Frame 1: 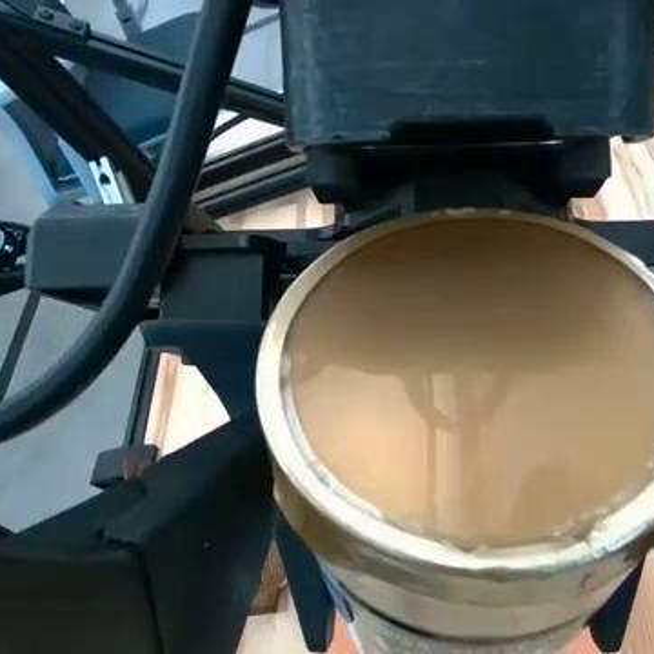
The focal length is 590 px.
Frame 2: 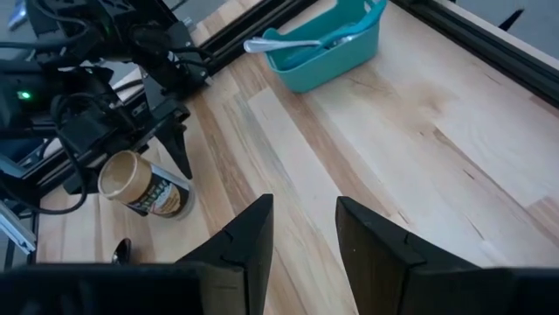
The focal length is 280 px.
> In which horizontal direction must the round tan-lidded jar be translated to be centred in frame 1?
left
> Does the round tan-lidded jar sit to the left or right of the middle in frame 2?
left
